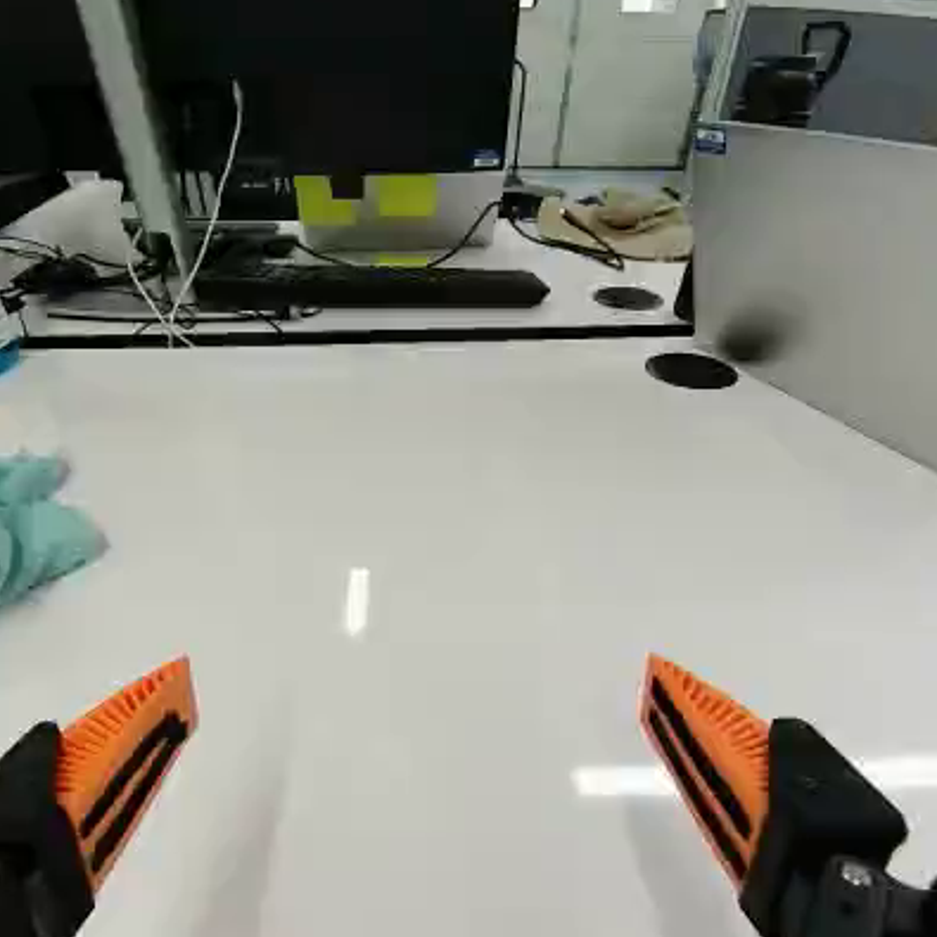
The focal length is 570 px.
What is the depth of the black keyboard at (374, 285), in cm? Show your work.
True size ≈ 42.8 cm
Edges: (195, 287), (544, 284)
Apparent size = √((544 − 195)² + (287 − 284)²) = 349 px
Distance from the camera = focal length × true size / apparent size = 570 × 42.8 / 349 = 69.9 cm
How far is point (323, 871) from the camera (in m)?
0.201
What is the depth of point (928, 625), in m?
0.304
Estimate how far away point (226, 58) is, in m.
0.512
